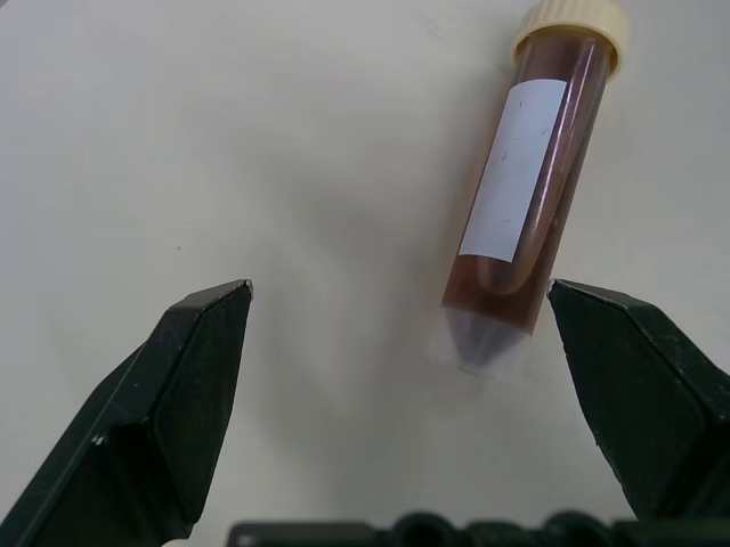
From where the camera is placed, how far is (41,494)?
54 mm

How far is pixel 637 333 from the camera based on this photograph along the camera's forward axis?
2.83 inches

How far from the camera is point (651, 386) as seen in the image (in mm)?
69

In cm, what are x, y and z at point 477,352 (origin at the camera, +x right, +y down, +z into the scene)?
(3.0, 2.1, 12.1)

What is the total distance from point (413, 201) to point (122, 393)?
104 mm

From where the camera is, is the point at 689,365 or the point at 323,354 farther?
the point at 323,354

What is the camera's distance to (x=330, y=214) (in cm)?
14.8

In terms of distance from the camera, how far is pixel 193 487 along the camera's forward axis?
7.0 centimetres

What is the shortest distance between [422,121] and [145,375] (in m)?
0.119

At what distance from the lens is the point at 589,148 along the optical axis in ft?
0.446

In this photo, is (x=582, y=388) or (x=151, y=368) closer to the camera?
(x=151, y=368)

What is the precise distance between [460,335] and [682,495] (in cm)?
6.3

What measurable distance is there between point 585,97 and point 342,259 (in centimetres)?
8.3

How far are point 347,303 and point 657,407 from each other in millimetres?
89

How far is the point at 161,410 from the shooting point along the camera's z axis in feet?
0.201

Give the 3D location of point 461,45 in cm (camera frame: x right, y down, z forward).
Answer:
(3.3, -7.9, 15.2)

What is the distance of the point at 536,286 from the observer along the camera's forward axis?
0.117m

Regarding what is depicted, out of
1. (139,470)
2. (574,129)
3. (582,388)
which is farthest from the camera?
(574,129)

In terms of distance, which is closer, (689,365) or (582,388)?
(689,365)

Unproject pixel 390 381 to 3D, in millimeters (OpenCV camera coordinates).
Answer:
(7, 31, 132)

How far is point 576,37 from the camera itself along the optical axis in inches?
4.80

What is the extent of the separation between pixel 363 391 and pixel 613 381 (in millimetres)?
72

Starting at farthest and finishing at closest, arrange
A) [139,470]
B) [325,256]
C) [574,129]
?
1. [325,256]
2. [574,129]
3. [139,470]
